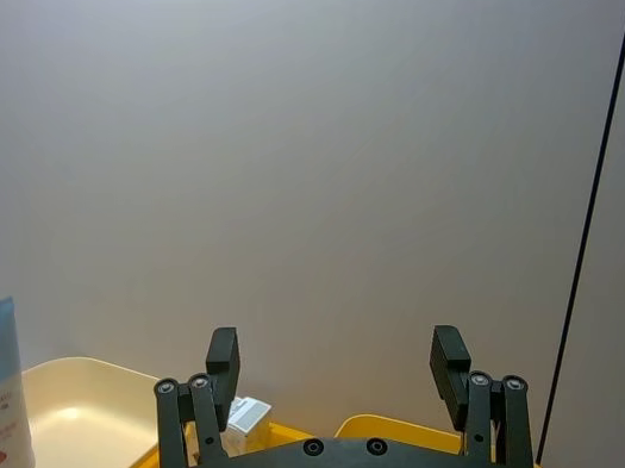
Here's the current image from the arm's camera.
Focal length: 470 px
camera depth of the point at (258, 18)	0.494 metres.
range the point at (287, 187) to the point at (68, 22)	0.358 metres.
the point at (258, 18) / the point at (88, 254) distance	0.383 metres.
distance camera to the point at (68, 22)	0.583 metres.
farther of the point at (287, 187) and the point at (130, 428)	The point at (130, 428).
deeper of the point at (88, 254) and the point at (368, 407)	The point at (88, 254).
